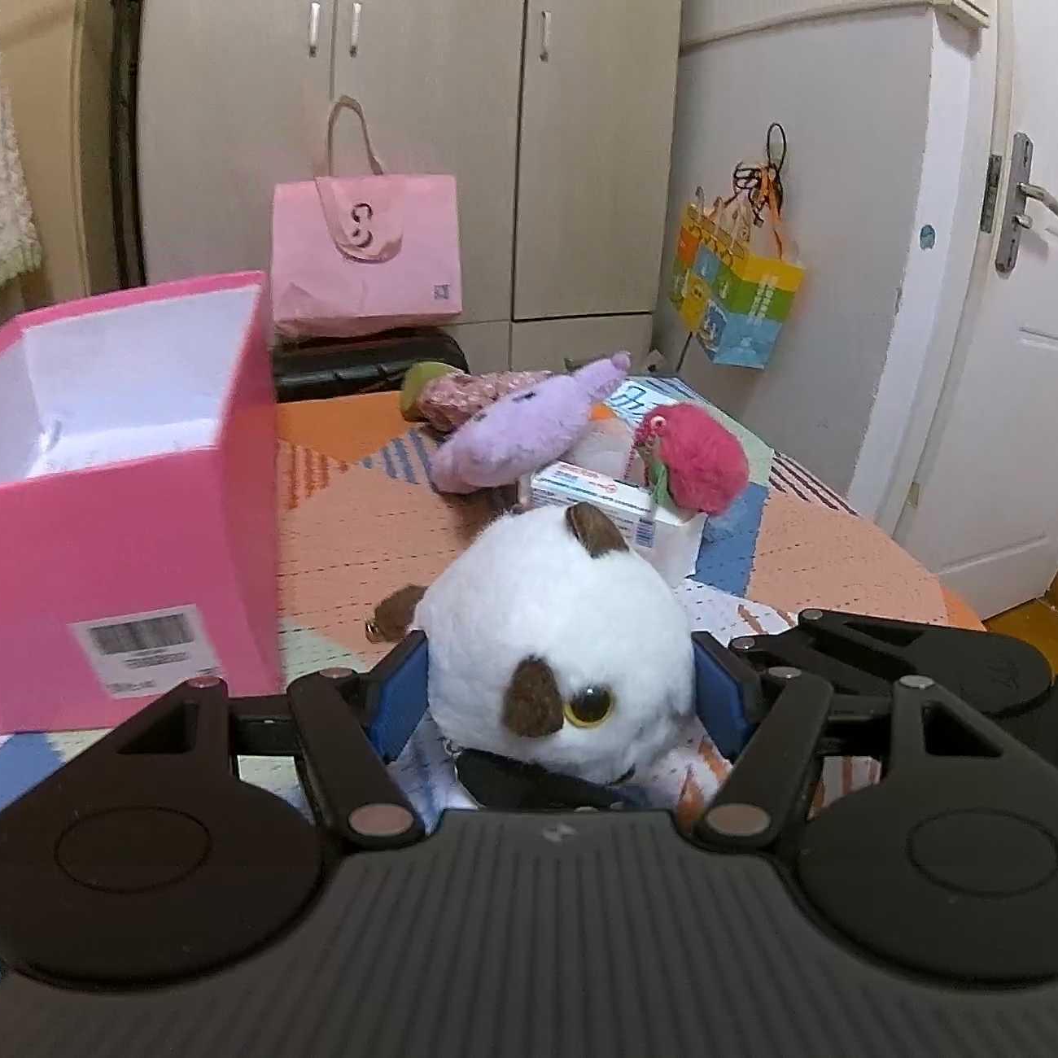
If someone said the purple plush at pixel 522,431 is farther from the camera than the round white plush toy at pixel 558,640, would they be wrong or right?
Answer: right
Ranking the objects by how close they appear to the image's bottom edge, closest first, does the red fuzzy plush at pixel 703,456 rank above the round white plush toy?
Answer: no
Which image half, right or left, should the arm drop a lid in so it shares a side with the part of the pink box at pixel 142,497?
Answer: left
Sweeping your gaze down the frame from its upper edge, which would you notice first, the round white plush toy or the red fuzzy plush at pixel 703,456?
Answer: the red fuzzy plush
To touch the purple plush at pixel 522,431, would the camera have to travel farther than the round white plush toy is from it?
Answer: yes
